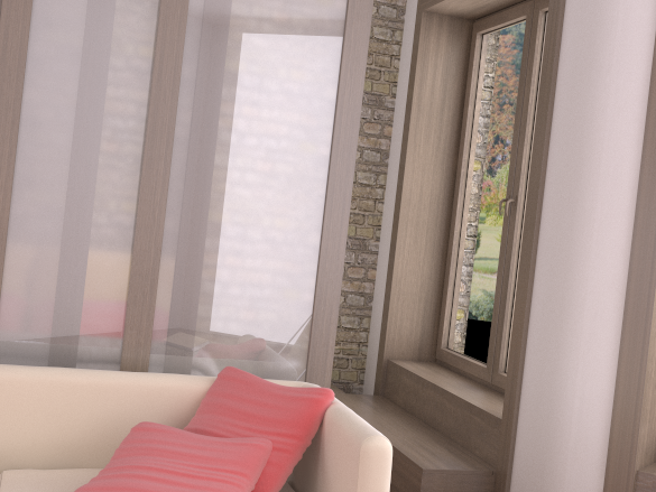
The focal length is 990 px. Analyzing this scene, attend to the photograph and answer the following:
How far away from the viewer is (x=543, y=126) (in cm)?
462

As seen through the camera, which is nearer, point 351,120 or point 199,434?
point 199,434

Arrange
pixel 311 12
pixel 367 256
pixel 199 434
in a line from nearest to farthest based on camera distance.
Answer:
pixel 199 434 → pixel 311 12 → pixel 367 256

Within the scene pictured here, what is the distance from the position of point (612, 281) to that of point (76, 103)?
2236mm

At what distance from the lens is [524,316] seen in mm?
4621

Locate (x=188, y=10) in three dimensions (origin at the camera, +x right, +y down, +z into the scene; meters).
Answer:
(-0.51, -0.87, 3.67)

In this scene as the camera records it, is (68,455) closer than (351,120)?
Yes

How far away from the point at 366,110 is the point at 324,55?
9.88 ft

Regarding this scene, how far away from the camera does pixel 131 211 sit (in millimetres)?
3709

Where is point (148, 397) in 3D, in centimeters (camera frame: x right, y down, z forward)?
(-61, 52, 346)

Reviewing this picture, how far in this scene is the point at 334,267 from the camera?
12.7 ft

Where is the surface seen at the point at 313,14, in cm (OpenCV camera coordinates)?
(-6, -89, 379)

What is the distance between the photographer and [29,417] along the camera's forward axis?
3.36 m

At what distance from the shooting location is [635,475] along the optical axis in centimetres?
398

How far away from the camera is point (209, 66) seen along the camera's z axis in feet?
12.1

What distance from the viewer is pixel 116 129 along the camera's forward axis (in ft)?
12.1

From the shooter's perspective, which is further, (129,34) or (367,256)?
(367,256)

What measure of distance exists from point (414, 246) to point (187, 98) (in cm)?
305

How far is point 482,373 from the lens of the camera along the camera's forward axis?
19.0ft

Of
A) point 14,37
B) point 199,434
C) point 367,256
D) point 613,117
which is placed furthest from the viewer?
point 367,256

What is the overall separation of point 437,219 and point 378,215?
1.69 feet

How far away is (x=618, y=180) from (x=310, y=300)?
1.38 metres

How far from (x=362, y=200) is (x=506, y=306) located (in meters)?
1.61
